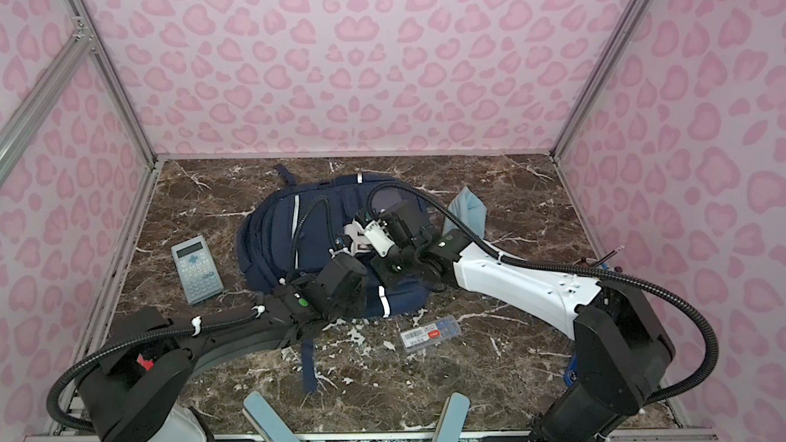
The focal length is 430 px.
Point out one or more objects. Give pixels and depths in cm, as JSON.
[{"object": "grey pocket calculator", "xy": [200, 279], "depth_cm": 97.0}]
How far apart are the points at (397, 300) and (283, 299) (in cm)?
32.5
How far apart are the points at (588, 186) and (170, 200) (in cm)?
112.2
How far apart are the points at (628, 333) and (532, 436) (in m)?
0.290
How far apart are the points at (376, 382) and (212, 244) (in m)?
0.498
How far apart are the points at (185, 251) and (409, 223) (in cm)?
58.6
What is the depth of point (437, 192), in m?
1.141
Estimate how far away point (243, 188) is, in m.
1.162
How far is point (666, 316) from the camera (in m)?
0.890
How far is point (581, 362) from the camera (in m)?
0.480
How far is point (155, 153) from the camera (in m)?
1.266
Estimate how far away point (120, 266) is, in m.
1.044
